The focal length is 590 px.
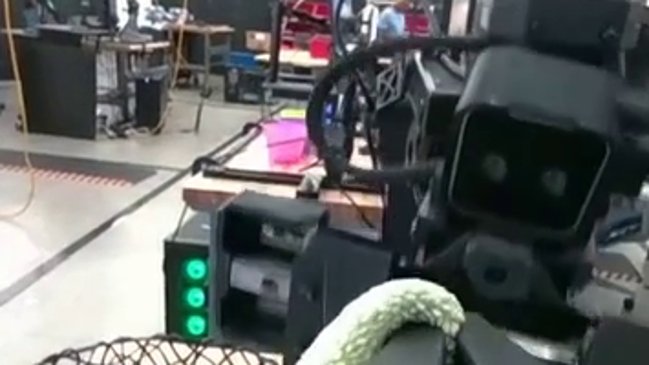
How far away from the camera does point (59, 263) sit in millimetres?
3205

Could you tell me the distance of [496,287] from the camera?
0.608 feet

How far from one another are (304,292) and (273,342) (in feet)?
0.143

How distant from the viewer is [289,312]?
0.611ft

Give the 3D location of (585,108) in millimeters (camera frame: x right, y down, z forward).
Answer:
(78, -22, 170)

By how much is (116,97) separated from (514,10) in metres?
5.921

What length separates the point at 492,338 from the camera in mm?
87

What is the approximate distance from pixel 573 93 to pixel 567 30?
0.047 m

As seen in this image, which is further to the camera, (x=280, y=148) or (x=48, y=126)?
(x=48, y=126)

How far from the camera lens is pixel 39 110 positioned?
5.553 meters

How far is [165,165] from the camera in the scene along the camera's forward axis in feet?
16.930

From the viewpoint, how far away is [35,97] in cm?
552.7

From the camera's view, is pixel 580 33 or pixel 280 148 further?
pixel 280 148

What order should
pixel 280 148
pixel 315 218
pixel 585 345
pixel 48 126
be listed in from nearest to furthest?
pixel 585 345 < pixel 315 218 < pixel 280 148 < pixel 48 126

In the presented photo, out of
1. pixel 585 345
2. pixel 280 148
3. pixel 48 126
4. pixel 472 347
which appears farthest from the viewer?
pixel 48 126

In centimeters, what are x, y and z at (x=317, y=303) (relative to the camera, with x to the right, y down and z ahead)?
(-0.2, 3.8, 18.2)

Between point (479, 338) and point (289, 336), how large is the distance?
0.111 metres

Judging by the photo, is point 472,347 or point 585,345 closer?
point 472,347

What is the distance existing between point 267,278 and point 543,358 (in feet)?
0.312

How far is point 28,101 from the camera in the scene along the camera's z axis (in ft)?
18.164

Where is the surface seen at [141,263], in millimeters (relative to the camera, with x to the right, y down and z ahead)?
(-974, 446, 3299)

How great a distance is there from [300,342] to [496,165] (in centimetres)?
8.3

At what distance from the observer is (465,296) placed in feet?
0.618
